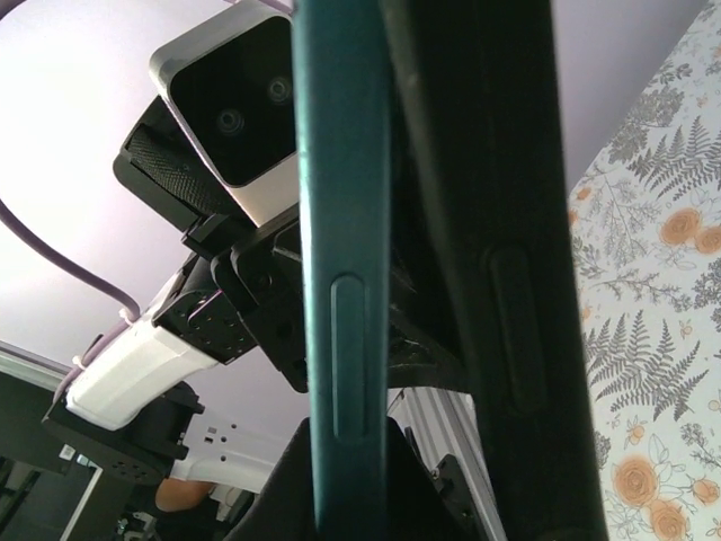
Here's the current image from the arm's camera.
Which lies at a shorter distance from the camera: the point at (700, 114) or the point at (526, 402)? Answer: The point at (526, 402).
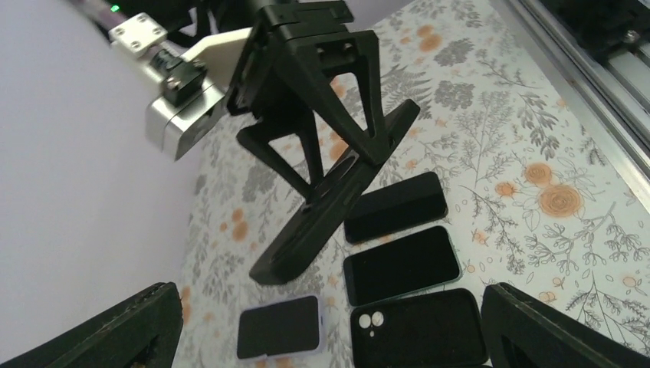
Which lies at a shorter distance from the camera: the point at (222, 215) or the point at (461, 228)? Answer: The point at (461, 228).
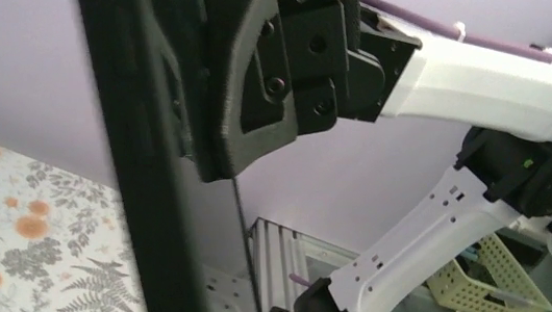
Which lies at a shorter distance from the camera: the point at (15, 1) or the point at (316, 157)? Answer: The point at (15, 1).
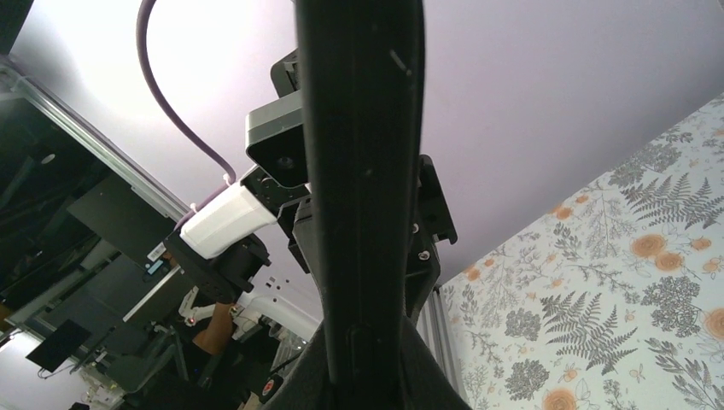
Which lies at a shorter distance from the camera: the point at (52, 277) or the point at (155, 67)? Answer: The point at (155, 67).
